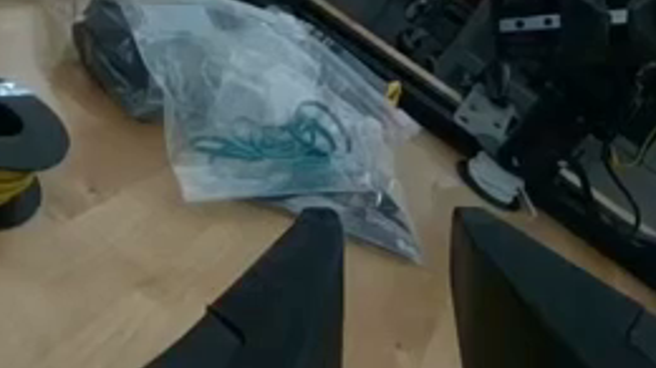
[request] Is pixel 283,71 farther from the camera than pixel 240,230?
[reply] Yep.
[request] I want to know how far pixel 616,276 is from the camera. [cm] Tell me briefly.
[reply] Pixel 616,276 sits about 72 centimeters away.
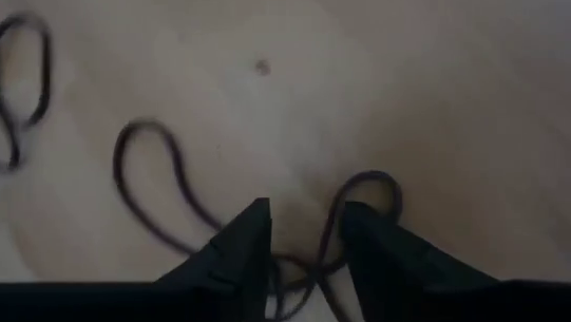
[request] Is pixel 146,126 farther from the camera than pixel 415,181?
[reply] Yep.
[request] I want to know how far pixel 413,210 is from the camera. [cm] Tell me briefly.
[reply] Pixel 413,210 sits about 9 centimeters away.
